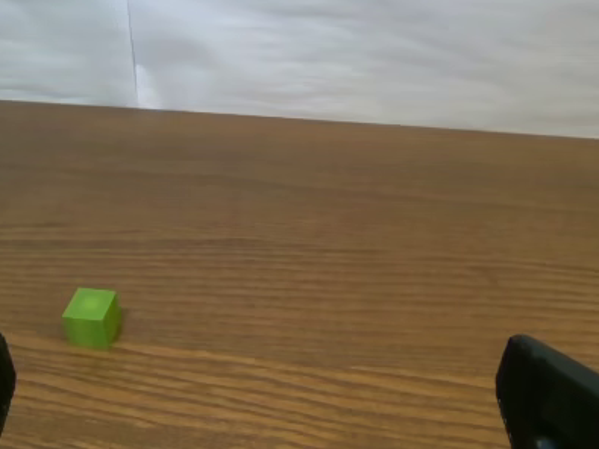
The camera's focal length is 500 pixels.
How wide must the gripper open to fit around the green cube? About 3 cm.
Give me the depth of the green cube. The camera is 31 cm from the green cube.
